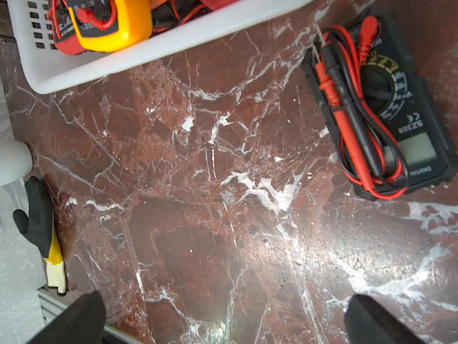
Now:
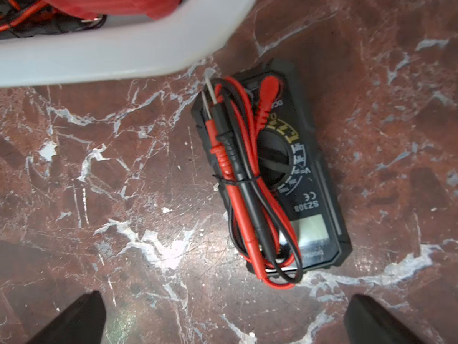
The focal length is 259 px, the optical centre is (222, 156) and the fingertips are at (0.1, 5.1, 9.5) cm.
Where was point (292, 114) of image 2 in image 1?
[391, 48]
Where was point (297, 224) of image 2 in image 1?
[402, 144]
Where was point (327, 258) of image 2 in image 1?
[435, 173]
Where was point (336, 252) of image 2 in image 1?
[445, 166]
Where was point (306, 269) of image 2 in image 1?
[415, 186]
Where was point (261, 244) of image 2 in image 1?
[367, 160]
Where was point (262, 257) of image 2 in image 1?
[369, 171]
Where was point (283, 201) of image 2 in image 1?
[387, 124]
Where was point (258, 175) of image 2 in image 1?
[363, 98]
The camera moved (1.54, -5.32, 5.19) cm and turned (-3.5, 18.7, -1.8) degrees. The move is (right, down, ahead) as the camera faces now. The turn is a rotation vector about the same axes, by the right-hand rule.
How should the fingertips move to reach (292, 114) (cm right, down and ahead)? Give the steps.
Same point in image 1: (391, 48)
Lens distortion: small, but non-square pixels can throw off triangulation
Estimated depth ≈ 14.0 cm
Right of the camera ≈ 3.8 cm
Down from the camera ≈ -2.1 cm
Offset = (right, down, depth) − fingertips = (3.8, -2.1, 14.0) − (0.1, 5.1, 9.5) = (3.7, -7.2, 4.5) cm
Would the fingertips close on that exact spot? no
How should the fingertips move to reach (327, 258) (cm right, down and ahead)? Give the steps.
Same point in image 1: (435, 173)
Lens distortion: small
Without the rotation = (435, 173) rotated by (3.5, -18.7, 1.8) degrees = (319, 160)
Shift in y = 160 − 258 = -98 px
Pixels from centre = 160 − 156 = 4 px
Depth = (focal length × move down − pixels from centre × move ahead) / shift = (259 × (-5.32) − 4 × 5.19) / (-98) = (-1377.88 − 20.76) / (-98) = -1398.64 / (-98) = 14.3 cm
Right of the camera ≈ 5.8 cm
Down from the camera ≈ 5.2 cm
Offset = (right, down, depth) − fingertips = (5.8, 5.2, 14.3) − (0.1, 5.1, 9.5) = (5.7, 0.1, 4.8) cm
Would the fingertips close on that exact spot? no
